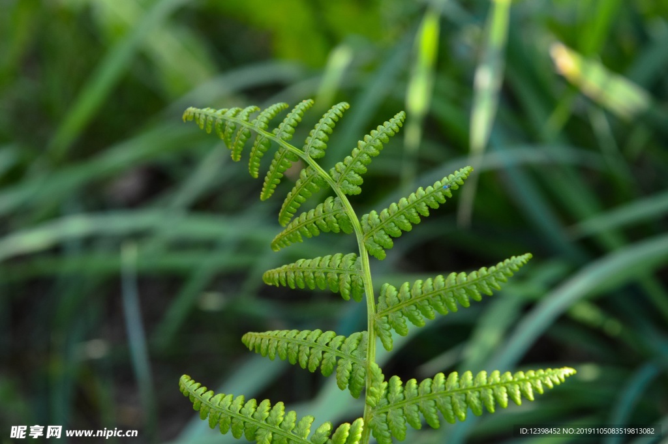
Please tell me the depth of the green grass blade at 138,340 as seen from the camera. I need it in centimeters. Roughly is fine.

Around 50 centimeters.

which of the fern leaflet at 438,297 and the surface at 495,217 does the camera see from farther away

The surface at 495,217.

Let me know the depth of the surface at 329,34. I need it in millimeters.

Around 636 millimeters.

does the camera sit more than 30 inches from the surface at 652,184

No.

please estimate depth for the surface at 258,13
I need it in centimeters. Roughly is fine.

Around 62 centimeters.

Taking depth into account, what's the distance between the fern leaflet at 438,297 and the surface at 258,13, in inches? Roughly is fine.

Around 16 inches.

